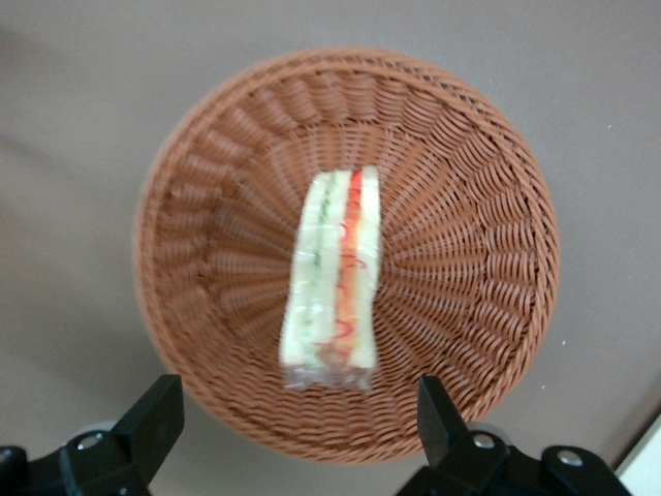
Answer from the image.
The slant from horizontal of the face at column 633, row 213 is 0 degrees.
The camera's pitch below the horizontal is 78 degrees.
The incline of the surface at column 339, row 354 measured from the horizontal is 6 degrees.
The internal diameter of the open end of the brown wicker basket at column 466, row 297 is 269 mm.
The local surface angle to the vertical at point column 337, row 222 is 52 degrees.
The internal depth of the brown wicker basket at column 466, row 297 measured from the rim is 51 mm.
